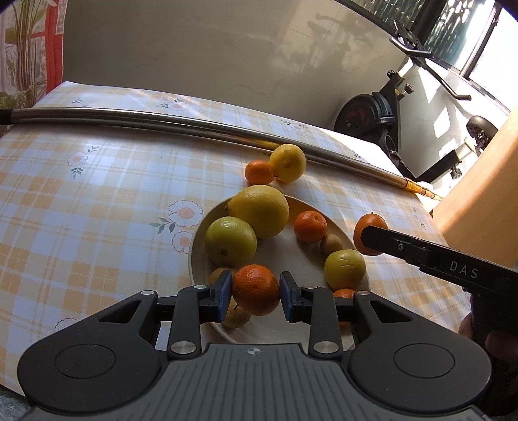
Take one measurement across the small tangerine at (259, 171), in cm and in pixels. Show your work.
Actual span ~ 3.8 cm
Edge pixels: (244, 173), (272, 171)
Span in pixels = sqrt((272 - 244)**2 + (173 - 171)**2) = 28 px
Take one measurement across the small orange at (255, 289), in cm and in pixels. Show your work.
Actual span ~ 2.9 cm
Edge pixels: (255, 264), (255, 315)
Span in pixels = 315 - 264 = 51 px
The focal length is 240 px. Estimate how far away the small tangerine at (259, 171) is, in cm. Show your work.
Depth = focal length * actual span / span in pixels = 240 * 3.8 / 28 = 32.6 cm
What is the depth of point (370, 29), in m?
1.050
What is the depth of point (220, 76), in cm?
129.5
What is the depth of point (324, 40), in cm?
115.2
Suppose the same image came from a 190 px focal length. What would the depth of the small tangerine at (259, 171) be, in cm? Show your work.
Depth = focal length * actual span / span in pixels = 190 * 3.8 / 28 = 25.8 cm
